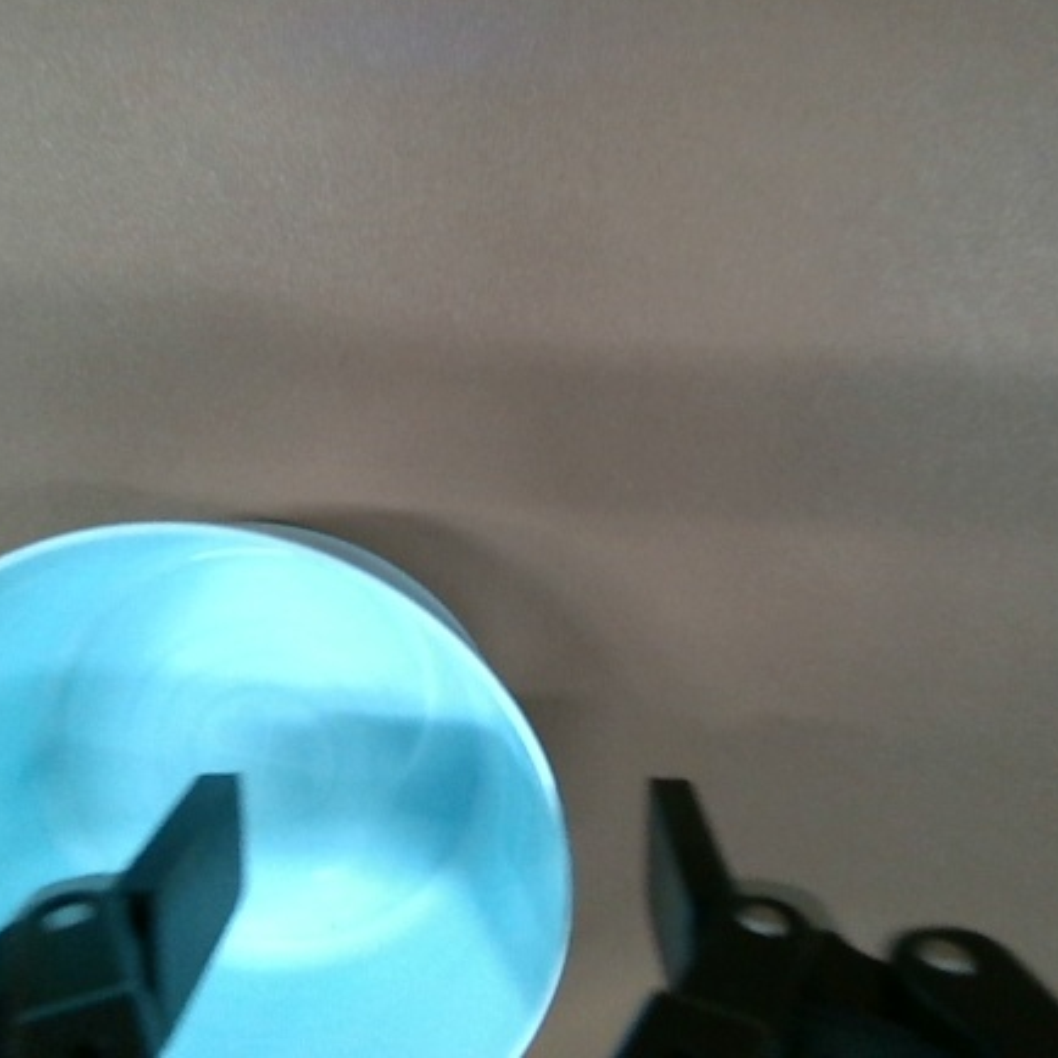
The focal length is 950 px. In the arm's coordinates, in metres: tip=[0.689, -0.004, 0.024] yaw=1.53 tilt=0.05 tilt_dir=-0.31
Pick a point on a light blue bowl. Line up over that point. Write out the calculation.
Light blue bowl: pixel (93, 730)
Going straight down, the gripper lands at: (458, 767)
Offset right in the image ≈ -0.070 m
Offset up in the image ≈ 0.008 m
Image right, in the arm's axes = (cos(yaw), sin(yaw)) = (cos(1.53), sin(1.53)) = (0.041, 0.999)
Image up, in the arm's axes = (-sin(yaw), cos(yaw)) = (-0.999, 0.041)
Move = offset right × image right + offset up × image up = -0.070 × (0.041, 0.999) + 0.008 × (-0.999, 0.041) = (-0.011, -0.070) m
Target = tip + move = (0.689, -0.004) + (-0.011, -0.070) = (0.678, -0.074) m
Length of the move = √((-0.011)² + (-0.070)²) = 0.071 m
Lined up already (within 0.02 m)? 0.071 ≥ 0.02, so no
